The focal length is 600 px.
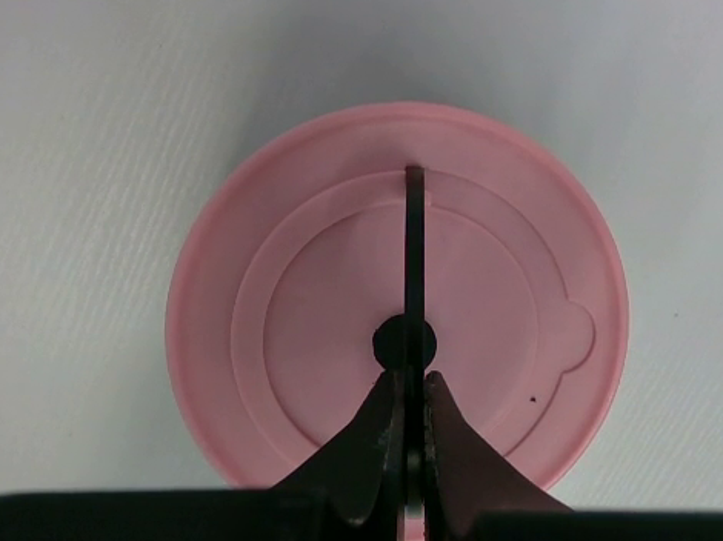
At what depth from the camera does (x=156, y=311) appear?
0.738 ft

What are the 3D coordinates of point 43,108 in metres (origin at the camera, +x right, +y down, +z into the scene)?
(-0.103, -0.053, 0.206)

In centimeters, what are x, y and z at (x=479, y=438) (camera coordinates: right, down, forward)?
(2.0, 2.8, 9.8)

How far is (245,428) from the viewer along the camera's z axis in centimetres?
17.0

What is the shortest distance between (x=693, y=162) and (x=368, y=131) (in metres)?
0.14

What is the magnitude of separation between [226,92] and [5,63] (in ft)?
0.22

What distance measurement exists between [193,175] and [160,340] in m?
0.06

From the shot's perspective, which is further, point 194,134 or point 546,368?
point 194,134

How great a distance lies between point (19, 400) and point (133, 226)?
0.08m

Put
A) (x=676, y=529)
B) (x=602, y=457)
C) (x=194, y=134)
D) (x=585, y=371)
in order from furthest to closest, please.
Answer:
(x=602, y=457)
(x=194, y=134)
(x=585, y=371)
(x=676, y=529)

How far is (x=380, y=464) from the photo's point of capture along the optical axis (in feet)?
0.29

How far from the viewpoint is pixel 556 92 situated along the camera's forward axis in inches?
8.48

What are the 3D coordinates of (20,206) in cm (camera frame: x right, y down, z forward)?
(-11.5, -2.1, 21.3)

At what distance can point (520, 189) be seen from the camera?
163 mm

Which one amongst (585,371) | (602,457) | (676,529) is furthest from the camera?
(602,457)

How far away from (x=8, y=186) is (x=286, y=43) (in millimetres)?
105

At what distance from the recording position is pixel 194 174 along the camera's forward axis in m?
0.21

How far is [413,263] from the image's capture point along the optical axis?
139 mm

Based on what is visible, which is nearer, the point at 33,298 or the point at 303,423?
the point at 303,423

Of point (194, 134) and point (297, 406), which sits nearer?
point (297, 406)

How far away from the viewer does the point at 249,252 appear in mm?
165

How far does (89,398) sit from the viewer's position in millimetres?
231

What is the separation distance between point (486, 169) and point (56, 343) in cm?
16.7
